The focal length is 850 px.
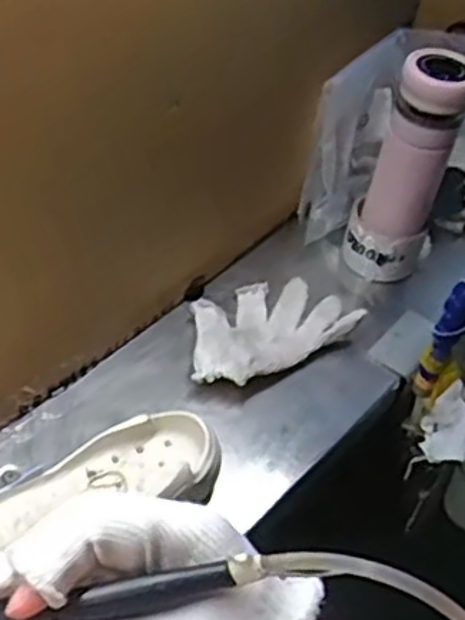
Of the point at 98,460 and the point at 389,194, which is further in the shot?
the point at 389,194

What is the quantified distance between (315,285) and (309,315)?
13.9 centimetres

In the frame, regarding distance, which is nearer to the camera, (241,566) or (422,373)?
(241,566)

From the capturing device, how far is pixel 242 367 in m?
0.763

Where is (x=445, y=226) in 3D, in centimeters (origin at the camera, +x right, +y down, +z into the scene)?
(25.0, -9.6, 101.0)

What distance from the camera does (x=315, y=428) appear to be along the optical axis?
75.5 centimetres

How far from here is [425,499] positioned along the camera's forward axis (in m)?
0.902

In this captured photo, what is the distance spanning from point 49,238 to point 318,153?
307 mm

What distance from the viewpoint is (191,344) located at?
0.796 meters

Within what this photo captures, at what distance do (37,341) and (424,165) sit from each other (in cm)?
40.3

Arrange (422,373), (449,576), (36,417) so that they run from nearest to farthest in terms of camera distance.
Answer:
(36,417) → (422,373) → (449,576)

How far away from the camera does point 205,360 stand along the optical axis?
774 millimetres

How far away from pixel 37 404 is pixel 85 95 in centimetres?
26.9

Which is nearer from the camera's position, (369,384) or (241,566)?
(241,566)

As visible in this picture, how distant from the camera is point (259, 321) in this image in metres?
0.846

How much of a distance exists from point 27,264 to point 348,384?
31.4 cm

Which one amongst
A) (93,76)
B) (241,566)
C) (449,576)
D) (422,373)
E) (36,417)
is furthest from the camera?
(449,576)

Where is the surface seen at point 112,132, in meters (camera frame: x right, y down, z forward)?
(-0.093, -0.136, 0.665)

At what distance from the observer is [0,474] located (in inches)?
27.14

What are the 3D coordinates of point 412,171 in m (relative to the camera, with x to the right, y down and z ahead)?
(0.175, -0.134, 0.840)

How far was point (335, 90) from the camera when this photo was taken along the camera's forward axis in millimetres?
824

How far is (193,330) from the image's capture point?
0.811m

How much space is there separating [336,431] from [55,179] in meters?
0.321
